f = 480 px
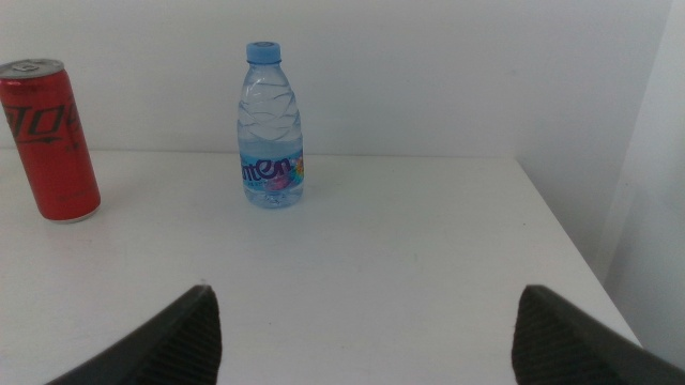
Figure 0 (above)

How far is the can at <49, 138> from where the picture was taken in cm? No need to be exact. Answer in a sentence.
From the viewpoint of this photo, the can at <49, 138> is 44 cm away.
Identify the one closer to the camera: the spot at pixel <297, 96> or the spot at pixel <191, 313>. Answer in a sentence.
Between the spot at pixel <297, 96> and the spot at pixel <191, 313>, the lens is nearest to the spot at pixel <191, 313>.
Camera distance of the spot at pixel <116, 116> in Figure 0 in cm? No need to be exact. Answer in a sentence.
The spot at pixel <116, 116> in Figure 0 lies at roughly 64 cm from the camera.
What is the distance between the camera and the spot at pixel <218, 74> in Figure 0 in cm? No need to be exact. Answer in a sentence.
The spot at pixel <218, 74> in Figure 0 has a depth from the camera of 61 cm.
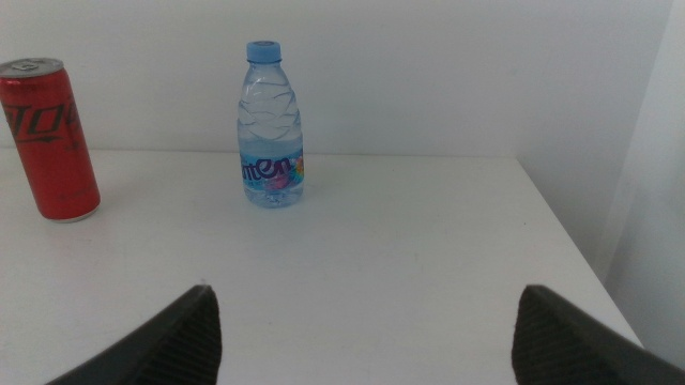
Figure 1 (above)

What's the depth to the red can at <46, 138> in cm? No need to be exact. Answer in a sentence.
The estimated depth of the red can at <46, 138> from the camera is 44 cm.
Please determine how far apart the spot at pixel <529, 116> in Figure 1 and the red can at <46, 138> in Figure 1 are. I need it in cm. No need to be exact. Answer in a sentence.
The spot at pixel <529, 116> in Figure 1 and the red can at <46, 138> in Figure 1 sit about 55 cm from each other.
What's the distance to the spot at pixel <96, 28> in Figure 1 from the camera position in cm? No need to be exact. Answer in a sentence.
From where the picture was taken, the spot at pixel <96, 28> in Figure 1 is about 58 cm away.
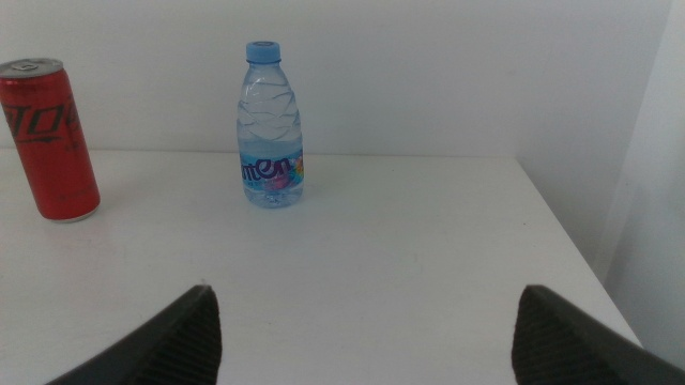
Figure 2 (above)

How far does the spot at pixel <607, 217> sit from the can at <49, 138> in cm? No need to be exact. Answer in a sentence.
The 3D distance between the can at <49, 138> and the spot at pixel <607, 217> comes to 70 cm.
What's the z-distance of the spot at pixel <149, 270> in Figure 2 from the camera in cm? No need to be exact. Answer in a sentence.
Looking through the camera, the spot at pixel <149, 270> in Figure 2 is about 42 cm away.
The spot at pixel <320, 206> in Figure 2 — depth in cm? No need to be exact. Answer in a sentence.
The camera is separated from the spot at pixel <320, 206> in Figure 2 by 53 cm.
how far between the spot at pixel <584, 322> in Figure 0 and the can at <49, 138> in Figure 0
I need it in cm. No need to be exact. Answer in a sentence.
Measured point to point, the spot at pixel <584, 322> in Figure 0 and the can at <49, 138> in Figure 0 are 47 cm apart.
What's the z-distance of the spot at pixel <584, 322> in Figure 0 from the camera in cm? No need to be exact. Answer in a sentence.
In camera coordinates, the spot at pixel <584, 322> in Figure 0 has a depth of 10 cm.
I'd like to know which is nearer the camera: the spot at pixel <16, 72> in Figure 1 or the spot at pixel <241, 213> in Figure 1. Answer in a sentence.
Of the spot at pixel <16, 72> in Figure 1 and the spot at pixel <241, 213> in Figure 1, nearest the camera position is the spot at pixel <16, 72> in Figure 1.
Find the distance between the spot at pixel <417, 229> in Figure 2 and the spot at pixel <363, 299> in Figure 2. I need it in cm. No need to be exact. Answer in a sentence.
The spot at pixel <363, 299> in Figure 2 lies at a distance from the spot at pixel <417, 229> in Figure 2 of about 13 cm.
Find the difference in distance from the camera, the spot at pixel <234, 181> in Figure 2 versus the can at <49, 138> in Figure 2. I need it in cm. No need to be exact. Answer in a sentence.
Depth-wise, the spot at pixel <234, 181> in Figure 2 exceeds the can at <49, 138> in Figure 2 by 14 cm.
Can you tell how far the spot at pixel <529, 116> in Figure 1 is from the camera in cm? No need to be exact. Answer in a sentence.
The camera is separated from the spot at pixel <529, 116> in Figure 1 by 63 cm.
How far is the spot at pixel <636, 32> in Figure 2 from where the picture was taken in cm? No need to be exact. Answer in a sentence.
The camera depth at the spot at pixel <636, 32> in Figure 2 is 57 cm.
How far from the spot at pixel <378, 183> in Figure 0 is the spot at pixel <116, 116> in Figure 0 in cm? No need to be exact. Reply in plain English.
Straight-line distance, the spot at pixel <116, 116> in Figure 0 to the spot at pixel <378, 183> in Figure 0: 36 cm.
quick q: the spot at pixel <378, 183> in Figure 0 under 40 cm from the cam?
No.
